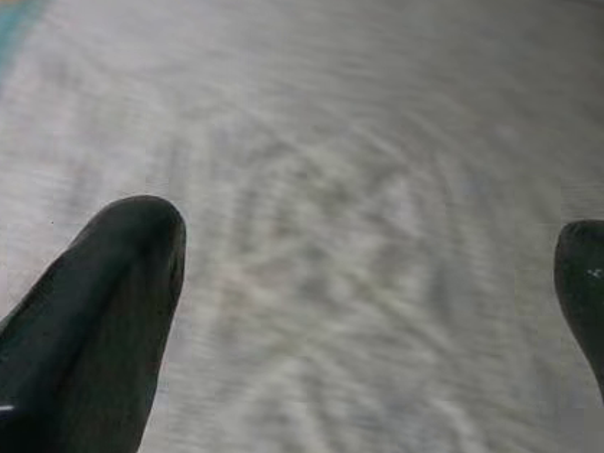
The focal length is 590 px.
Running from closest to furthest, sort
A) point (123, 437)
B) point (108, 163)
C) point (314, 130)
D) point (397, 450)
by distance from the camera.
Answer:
point (123, 437)
point (397, 450)
point (108, 163)
point (314, 130)

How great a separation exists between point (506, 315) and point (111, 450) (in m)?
0.52

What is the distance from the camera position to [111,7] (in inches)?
30.77

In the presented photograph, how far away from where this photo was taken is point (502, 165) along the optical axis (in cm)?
73.0

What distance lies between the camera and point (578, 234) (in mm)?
95

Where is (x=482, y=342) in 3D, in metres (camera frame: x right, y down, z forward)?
(0.160, 0.103, 0.515)

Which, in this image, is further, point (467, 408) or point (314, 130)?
point (314, 130)

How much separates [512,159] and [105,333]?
0.74m

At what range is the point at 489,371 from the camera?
49.5cm

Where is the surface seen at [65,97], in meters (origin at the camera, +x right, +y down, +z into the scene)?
(-0.249, -0.137, 0.632)

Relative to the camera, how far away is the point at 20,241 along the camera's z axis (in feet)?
1.60

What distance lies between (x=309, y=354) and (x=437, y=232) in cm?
21.4

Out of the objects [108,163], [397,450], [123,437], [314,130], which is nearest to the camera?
[123,437]

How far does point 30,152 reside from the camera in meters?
0.56

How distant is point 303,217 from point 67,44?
36.8cm

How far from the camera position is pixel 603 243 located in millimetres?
88

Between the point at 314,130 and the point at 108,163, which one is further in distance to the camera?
the point at 314,130

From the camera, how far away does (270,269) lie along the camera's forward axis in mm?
523

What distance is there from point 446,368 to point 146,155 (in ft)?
1.15

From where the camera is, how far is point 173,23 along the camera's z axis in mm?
791

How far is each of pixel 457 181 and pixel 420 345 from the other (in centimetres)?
25.3

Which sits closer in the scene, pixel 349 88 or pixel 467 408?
pixel 467 408

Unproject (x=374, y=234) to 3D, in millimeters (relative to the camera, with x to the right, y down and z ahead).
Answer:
(73, 8, 585)
